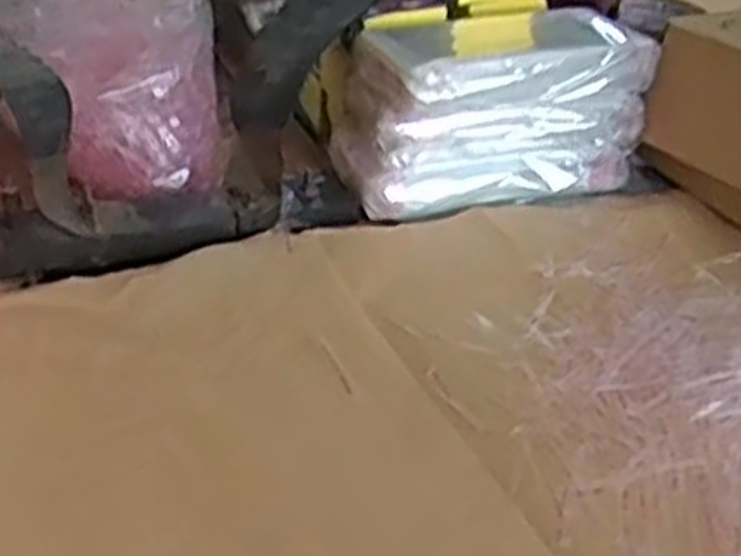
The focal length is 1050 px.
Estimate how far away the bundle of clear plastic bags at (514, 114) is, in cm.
71.7
